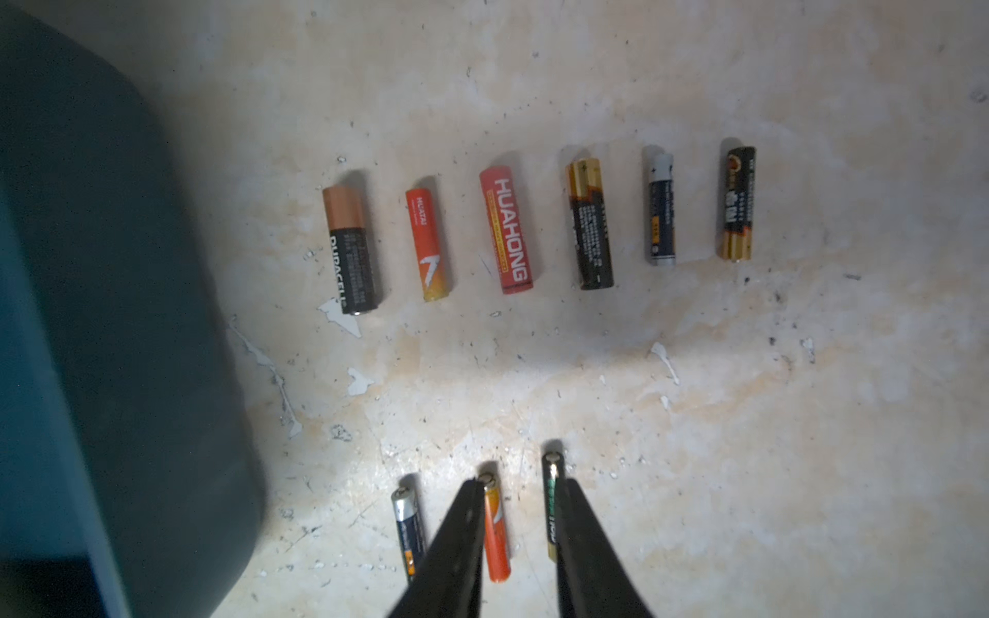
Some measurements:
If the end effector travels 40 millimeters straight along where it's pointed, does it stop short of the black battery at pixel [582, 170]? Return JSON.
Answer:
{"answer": true}
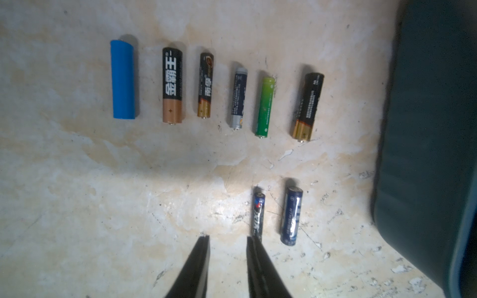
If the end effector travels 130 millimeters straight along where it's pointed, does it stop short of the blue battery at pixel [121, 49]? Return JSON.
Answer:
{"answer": false}
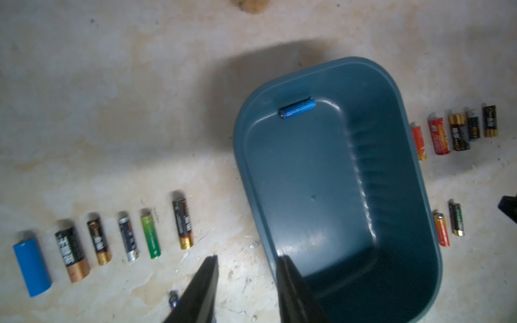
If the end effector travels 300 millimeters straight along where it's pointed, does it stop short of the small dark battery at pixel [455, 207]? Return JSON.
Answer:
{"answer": false}
